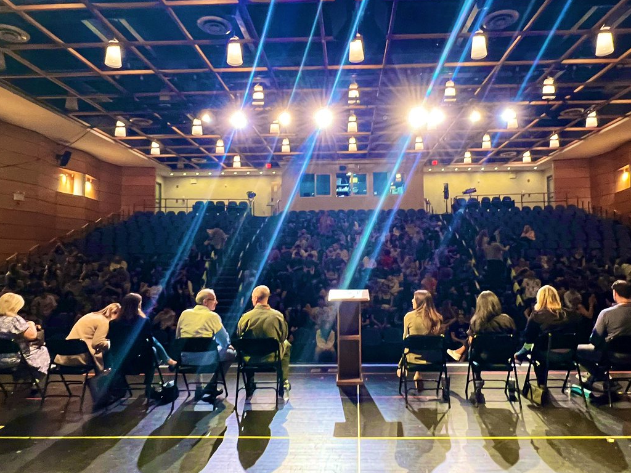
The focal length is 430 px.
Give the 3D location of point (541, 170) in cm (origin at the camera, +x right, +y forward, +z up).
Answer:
(889, 1651, 260)

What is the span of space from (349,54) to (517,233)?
6.71m

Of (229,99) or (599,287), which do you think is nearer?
(599,287)

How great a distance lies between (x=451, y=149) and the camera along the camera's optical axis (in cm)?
1375

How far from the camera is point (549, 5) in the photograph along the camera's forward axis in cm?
523

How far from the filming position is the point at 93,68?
7.27 meters

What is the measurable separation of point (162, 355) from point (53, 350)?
3.35 feet

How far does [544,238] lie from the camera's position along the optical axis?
9736 mm

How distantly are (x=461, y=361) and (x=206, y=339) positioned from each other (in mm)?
3399

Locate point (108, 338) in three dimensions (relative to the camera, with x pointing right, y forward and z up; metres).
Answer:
(-2.03, 4.37, -1.00)

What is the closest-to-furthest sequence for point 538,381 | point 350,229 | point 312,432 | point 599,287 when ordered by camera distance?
1. point 312,432
2. point 538,381
3. point 599,287
4. point 350,229

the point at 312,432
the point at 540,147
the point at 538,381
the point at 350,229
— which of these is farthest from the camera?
the point at 540,147

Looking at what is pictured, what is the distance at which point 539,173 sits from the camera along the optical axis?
16.7 m

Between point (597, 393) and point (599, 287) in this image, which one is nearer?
point (597, 393)

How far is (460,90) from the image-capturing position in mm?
8356

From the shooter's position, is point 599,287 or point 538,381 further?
point 599,287

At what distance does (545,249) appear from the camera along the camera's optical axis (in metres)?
8.83

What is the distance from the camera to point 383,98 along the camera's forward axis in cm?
891

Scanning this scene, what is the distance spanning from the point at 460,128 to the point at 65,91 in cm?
900

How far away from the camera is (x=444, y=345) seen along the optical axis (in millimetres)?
4211

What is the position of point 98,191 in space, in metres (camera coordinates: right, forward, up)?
(-6.97, 14.29, 1.44)

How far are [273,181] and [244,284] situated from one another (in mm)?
10685

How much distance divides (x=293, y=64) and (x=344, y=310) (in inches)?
177
